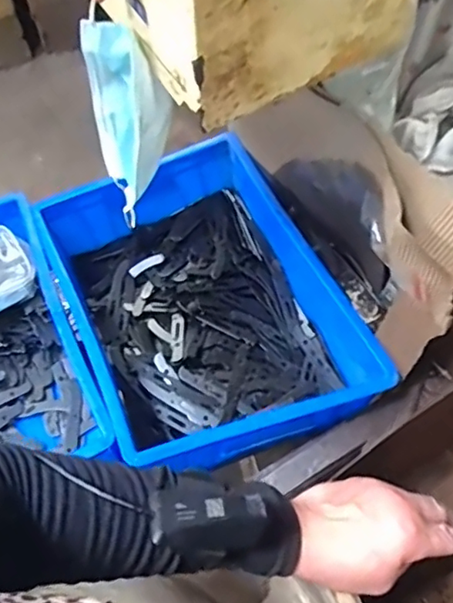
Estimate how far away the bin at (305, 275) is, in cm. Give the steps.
Edge pixels: (166, 158), (271, 445)
Physical span ≈ 38.7 cm
Span in the image = √((271 - 166)² + (445 - 158)²) = 306 px
Focal length ≈ 570 px
Depth = focal length × physical span / span in the image = 570 × 38.7 / 306 = 72.1 cm
